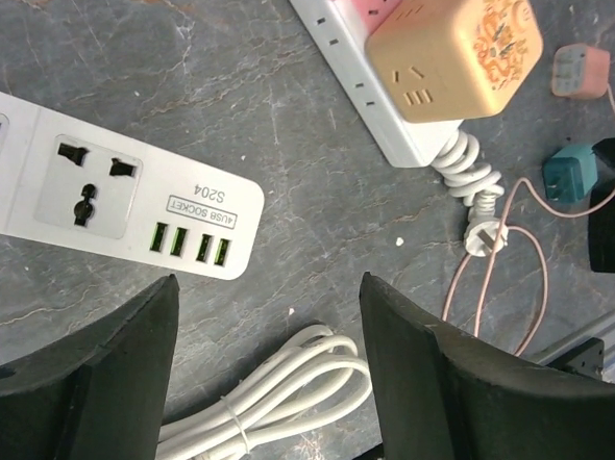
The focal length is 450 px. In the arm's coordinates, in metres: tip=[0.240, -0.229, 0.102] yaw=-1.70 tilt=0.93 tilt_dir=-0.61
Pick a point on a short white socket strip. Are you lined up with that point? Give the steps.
Short white socket strip: pixel (35, 178)
Where the gripper would land, going straight down: (196, 262)
Gap right in the picture ~ -0.062 m
Gap up in the picture ~ 0.037 m
Picture right, in the arm's axes = (cos(yaw), sin(yaw)) = (cos(-1.70), sin(-1.70)) = (-0.129, -0.992)
Picture up, in the arm's axes = (-sin(yaw), cos(yaw)) = (0.992, -0.129)
Move = gap right * picture right + gap up * picture up = -0.062 * (-0.129, -0.992) + 0.037 * (0.992, -0.129) = (0.045, 0.057) m
Goal = tip + move = (0.240, -0.229) + (0.045, 0.057) = (0.285, -0.172) m
Length of the move = sqrt(0.045**2 + 0.057**2) = 0.073 m
Lined up (within 0.02 m)? 0.073 >= 0.02, so no
